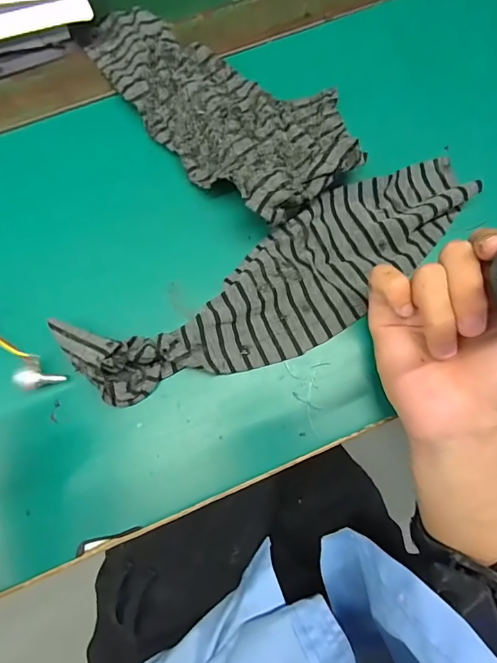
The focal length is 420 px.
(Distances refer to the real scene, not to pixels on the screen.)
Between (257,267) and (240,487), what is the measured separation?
0.463ft

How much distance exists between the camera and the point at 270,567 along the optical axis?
0.347m

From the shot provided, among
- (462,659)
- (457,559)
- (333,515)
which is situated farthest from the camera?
(333,515)

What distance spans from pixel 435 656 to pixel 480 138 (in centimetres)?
81.8

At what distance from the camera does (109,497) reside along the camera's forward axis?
33.4 centimetres

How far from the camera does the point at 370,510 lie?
434 mm

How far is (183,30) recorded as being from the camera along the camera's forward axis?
1.092 ft

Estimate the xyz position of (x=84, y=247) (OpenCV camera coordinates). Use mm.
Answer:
(-126, -64, 318)

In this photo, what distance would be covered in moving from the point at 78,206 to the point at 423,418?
0.281 metres

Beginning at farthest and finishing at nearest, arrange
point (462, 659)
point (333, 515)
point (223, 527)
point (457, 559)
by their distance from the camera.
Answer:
point (333, 515), point (223, 527), point (457, 559), point (462, 659)

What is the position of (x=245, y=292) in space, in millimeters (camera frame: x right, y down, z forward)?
(-2, -25, 269)

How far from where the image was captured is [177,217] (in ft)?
1.029

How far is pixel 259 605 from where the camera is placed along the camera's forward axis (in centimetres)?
32.9

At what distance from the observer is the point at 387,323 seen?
0.260m

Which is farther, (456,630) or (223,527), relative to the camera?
(223,527)

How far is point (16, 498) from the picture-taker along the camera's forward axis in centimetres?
31.3

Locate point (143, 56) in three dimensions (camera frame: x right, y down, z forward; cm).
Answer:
(-8.1, -21.3, 32.1)

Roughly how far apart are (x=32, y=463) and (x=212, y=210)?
233mm

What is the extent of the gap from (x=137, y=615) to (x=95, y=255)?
293 millimetres

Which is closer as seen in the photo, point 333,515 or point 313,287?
point 313,287

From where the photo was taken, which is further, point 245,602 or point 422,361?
point 245,602

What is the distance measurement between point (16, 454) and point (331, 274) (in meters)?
0.267

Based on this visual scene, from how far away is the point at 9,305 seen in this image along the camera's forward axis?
0.986ft
